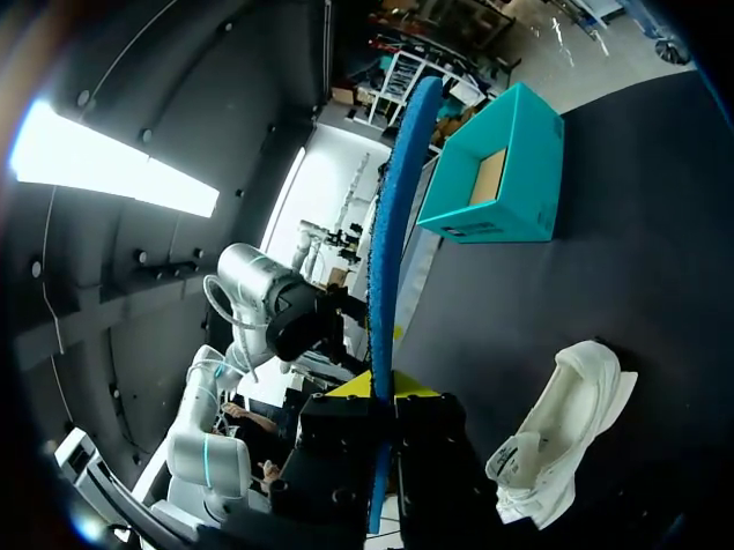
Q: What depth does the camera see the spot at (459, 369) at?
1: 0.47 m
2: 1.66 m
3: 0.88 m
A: 1
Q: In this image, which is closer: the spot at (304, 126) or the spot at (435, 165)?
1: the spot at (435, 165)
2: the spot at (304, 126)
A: 1
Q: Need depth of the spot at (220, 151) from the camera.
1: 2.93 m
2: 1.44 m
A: 1
